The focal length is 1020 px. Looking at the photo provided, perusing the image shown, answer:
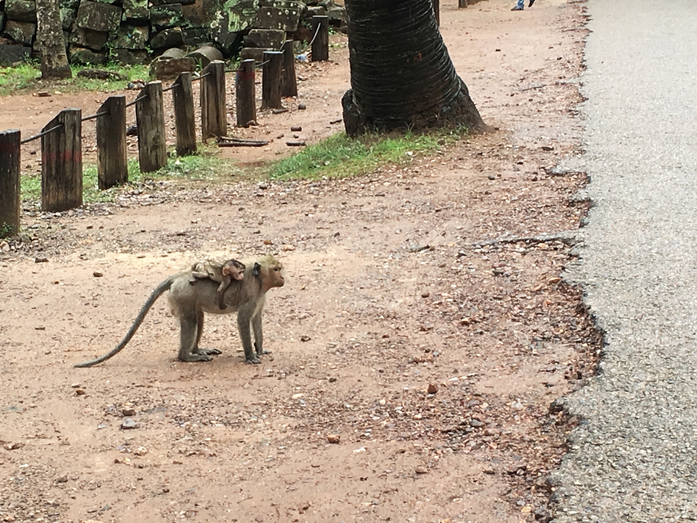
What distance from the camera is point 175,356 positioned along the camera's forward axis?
5723 millimetres

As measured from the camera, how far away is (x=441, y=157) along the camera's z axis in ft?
33.2

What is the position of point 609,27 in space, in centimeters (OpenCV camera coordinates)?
(528, -474, 2061)

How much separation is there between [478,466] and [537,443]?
303 mm

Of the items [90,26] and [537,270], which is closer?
[537,270]

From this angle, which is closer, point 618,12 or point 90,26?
point 90,26

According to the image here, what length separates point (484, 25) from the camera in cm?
2333

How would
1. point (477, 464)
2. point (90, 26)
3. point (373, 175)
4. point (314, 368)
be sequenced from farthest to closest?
1. point (90, 26)
2. point (373, 175)
3. point (314, 368)
4. point (477, 464)

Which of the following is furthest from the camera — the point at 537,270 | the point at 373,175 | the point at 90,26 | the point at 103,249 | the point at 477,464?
the point at 90,26

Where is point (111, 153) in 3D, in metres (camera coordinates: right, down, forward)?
(-2.36, -1.08, 10.12)

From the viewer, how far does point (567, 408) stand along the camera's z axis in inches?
177

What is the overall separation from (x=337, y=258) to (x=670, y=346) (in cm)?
302

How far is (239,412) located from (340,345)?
1.08 meters

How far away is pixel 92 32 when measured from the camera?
18.9m

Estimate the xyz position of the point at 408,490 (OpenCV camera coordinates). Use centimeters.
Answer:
(24, 90, 402)

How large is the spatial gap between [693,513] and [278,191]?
21.9ft

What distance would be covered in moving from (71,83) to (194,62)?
2113 mm

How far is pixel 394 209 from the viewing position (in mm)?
8703

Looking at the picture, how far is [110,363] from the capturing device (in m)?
5.60

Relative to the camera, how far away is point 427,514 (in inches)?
151

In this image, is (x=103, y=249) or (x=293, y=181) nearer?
(x=103, y=249)

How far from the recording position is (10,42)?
64.4 feet

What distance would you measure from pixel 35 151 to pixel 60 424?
861cm
